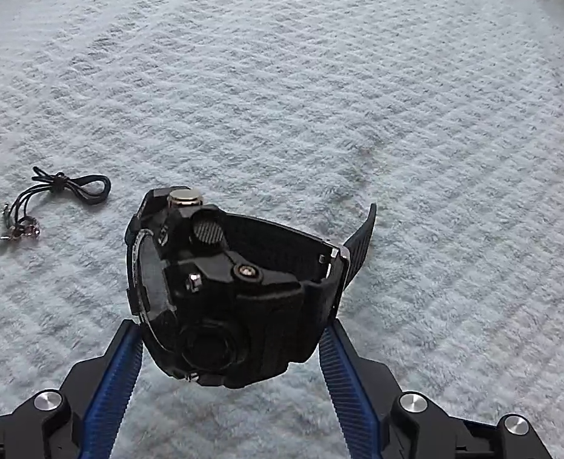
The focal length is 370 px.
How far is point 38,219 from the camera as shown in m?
0.19

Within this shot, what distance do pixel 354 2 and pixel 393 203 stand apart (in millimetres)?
269

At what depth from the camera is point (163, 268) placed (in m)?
0.10

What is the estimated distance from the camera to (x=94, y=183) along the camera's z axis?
210mm

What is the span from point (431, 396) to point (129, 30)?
38.7cm

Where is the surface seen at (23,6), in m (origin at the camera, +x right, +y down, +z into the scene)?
(-0.381, -0.355, 0.395)

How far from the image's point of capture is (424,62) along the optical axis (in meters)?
0.29

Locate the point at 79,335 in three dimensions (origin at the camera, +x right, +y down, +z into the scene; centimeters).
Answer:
(-9.9, 5.3, 16.0)

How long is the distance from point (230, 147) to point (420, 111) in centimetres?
14.2

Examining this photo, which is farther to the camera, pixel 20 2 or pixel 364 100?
pixel 20 2

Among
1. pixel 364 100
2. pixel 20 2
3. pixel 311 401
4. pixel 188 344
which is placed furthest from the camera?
pixel 20 2

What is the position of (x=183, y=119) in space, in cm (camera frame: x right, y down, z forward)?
(-6.5, -7.5, 23.8)

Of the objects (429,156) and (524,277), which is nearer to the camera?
(524,277)

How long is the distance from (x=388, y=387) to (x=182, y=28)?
0.34m

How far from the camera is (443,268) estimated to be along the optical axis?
0.610ft

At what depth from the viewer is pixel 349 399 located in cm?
8.9

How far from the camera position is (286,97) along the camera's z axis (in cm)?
25.4

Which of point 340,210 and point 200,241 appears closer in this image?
point 200,241

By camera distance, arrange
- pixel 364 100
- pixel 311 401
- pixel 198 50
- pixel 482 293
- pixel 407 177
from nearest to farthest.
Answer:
pixel 311 401
pixel 482 293
pixel 407 177
pixel 364 100
pixel 198 50

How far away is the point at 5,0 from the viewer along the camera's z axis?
0.44 m

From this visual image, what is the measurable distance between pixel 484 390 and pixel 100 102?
310 millimetres

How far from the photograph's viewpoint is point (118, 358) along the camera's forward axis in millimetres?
90

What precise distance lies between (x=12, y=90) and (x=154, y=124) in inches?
7.00
